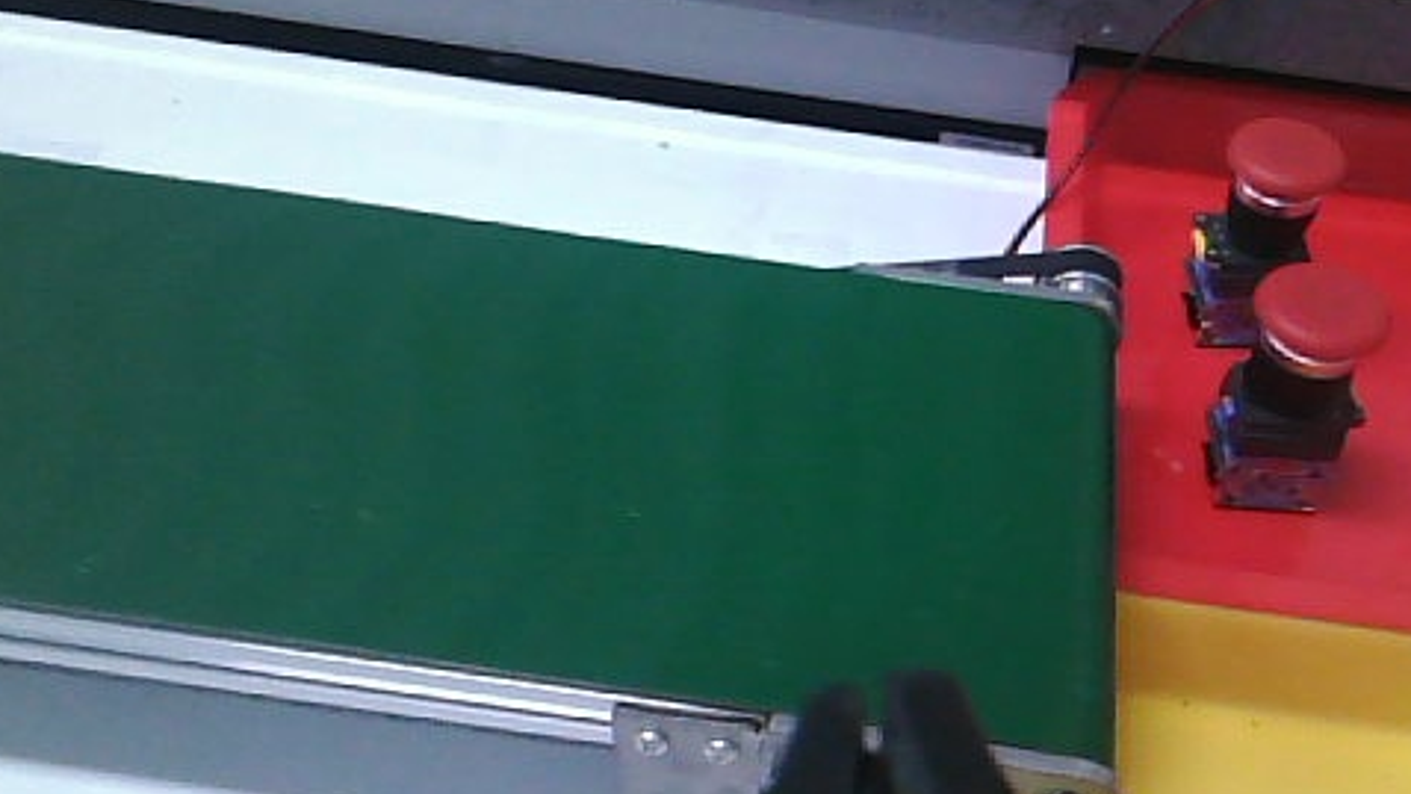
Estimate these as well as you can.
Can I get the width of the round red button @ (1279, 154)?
About 36mm.

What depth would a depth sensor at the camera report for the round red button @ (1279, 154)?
About 465mm.

